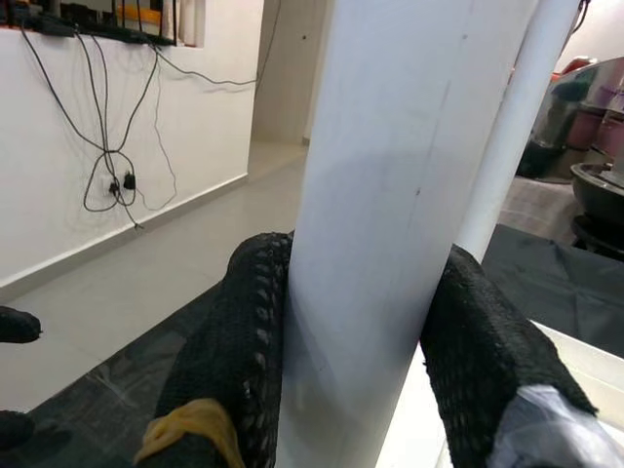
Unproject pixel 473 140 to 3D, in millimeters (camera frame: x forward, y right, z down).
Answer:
(64, 27, -14)

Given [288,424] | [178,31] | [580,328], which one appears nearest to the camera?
[288,424]

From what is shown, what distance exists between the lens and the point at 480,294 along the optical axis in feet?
0.23

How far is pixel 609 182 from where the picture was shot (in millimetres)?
880

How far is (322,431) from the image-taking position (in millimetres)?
84

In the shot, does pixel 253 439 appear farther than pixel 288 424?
No

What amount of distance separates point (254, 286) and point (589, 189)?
38.76 inches

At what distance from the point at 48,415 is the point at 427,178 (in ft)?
0.94

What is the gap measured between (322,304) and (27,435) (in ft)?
0.83

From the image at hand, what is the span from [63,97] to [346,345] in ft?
4.33

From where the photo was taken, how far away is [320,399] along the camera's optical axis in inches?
3.19

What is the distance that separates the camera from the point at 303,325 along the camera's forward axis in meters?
0.08

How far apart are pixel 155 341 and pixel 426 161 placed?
1.011 feet

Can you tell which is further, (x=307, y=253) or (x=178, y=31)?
(x=178, y=31)

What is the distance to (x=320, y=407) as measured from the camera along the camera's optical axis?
82mm

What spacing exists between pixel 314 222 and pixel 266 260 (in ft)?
0.05

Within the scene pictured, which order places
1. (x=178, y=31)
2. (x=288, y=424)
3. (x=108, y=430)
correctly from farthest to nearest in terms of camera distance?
(x=178, y=31)
(x=108, y=430)
(x=288, y=424)

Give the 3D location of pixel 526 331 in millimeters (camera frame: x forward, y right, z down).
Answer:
(62, 34, 17)

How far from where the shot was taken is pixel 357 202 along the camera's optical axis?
2.57 inches

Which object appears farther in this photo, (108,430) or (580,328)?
(580,328)

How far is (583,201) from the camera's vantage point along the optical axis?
0.85m

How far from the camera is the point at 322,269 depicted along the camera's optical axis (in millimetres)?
72

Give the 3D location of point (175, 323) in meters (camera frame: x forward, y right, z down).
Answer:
(0.339, -0.118, 0.082)
